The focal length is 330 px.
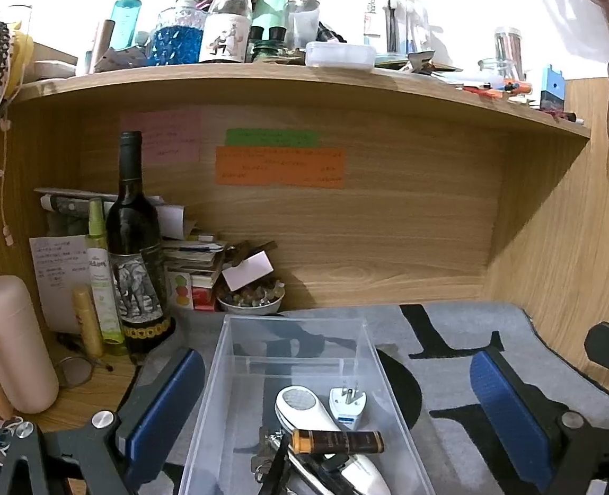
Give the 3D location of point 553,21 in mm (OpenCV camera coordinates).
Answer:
(423, -415, 341)

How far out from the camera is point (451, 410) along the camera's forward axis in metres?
0.314

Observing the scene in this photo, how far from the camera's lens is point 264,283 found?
1.681 ft

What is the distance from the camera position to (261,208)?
1.751ft

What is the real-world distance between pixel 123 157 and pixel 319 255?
360 millimetres

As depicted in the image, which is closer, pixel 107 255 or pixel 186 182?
pixel 107 255

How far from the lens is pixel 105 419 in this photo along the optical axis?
0.066 metres

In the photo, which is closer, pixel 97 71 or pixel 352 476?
pixel 352 476

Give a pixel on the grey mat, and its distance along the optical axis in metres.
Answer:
(471, 340), 0.451 metres

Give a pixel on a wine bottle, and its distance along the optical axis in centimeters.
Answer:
(134, 255), 33.3 centimeters

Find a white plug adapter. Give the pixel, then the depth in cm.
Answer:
(347, 404), 29.4 cm

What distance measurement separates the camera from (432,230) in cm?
57.2

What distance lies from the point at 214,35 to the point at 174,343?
1.205 ft

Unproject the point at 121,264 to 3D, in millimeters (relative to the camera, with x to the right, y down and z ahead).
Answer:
(-211, 18, 331)

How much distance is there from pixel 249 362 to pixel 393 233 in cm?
34.1

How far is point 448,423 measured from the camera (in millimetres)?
294

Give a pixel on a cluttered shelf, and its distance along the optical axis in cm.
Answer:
(285,75), 27.6 cm

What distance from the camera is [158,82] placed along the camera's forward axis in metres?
0.278

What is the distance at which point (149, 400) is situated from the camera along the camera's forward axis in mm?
76

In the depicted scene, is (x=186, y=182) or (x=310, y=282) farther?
(x=310, y=282)

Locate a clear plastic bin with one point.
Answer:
(232,367)

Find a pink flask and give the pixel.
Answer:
(12, 345)

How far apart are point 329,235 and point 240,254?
16.4 cm
